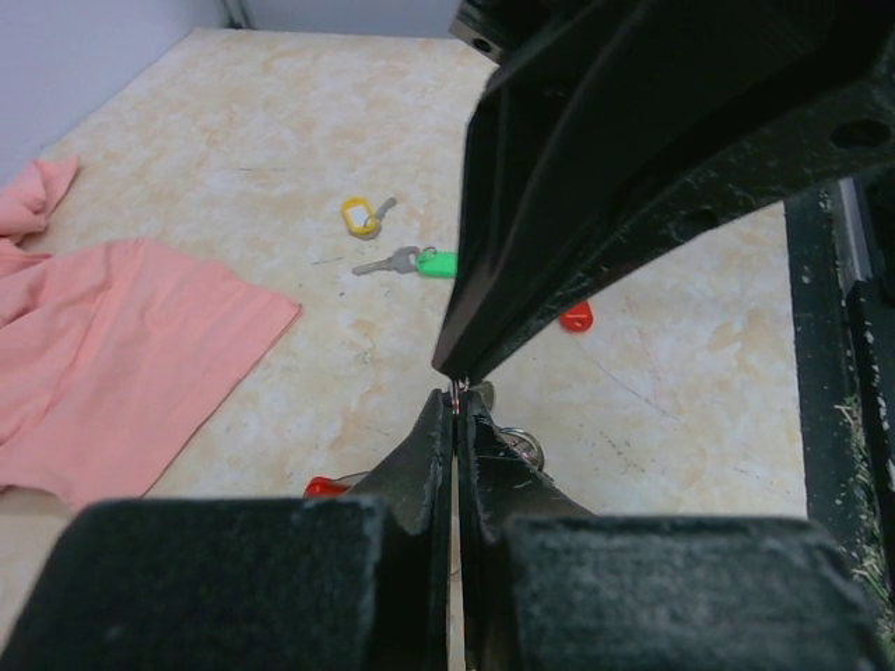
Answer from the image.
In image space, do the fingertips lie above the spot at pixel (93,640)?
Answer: yep
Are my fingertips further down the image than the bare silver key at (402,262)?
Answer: yep
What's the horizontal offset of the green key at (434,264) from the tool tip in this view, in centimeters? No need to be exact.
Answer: left: 2 cm
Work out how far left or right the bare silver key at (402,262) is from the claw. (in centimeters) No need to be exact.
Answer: left: 4 cm
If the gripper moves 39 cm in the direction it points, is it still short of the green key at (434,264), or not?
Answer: nope
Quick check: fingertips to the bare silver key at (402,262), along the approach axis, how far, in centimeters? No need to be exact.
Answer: 23 cm
